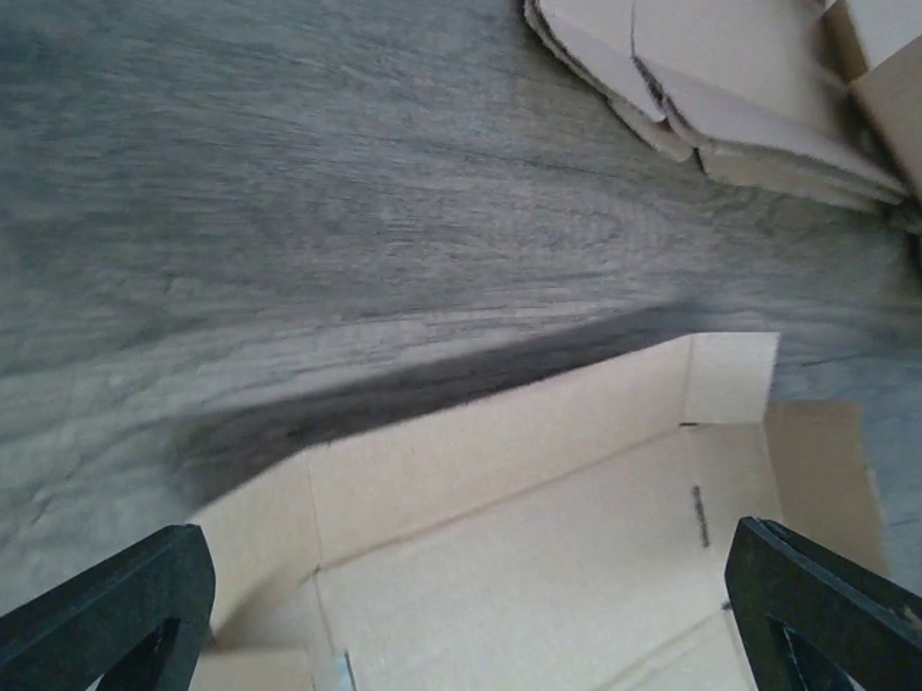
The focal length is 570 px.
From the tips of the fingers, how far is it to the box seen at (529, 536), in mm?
That's about 143 mm.

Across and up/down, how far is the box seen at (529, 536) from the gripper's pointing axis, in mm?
Move the gripper 25 mm to the right and 94 mm down.

